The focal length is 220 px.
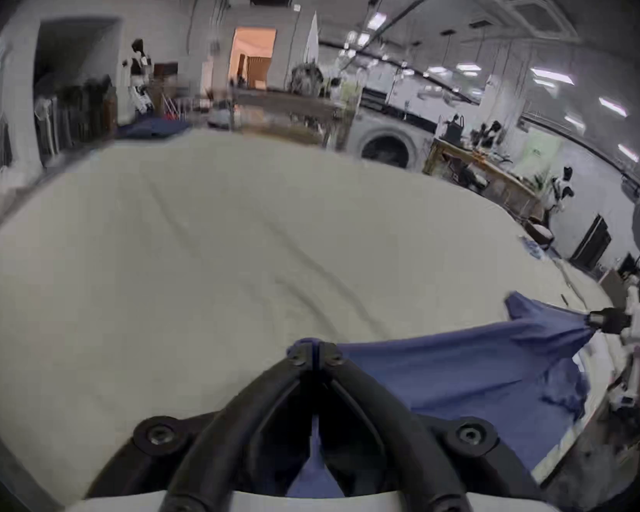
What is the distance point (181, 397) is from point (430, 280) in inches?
16.79

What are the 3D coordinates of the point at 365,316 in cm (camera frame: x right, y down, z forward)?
(6.3, 8.4, 29.6)

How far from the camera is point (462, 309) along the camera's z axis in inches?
13.77

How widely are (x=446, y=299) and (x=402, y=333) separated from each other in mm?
142

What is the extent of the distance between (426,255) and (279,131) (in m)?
1.598

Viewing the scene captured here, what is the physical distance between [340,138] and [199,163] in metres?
1.195

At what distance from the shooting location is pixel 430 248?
0.476 meters

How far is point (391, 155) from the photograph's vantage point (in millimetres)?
1430

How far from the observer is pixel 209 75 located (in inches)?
153.39

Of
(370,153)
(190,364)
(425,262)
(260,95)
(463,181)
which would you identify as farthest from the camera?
(463,181)

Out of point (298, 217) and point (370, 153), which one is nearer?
point (298, 217)

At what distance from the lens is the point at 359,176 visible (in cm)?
70.8

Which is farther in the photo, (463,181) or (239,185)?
(463,181)

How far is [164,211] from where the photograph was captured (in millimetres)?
339

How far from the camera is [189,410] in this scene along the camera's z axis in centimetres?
15.6

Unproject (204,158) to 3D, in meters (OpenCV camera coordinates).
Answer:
(-0.335, -0.283, 0.541)

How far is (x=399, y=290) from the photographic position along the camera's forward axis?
34.9 cm

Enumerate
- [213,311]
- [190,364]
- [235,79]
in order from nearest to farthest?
[190,364], [213,311], [235,79]

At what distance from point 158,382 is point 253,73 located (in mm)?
6702

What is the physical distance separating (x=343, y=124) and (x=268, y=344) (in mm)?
1533

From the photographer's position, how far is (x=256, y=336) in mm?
237

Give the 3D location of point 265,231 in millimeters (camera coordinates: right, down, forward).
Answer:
(-94, -43, 372)

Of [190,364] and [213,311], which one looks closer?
[190,364]
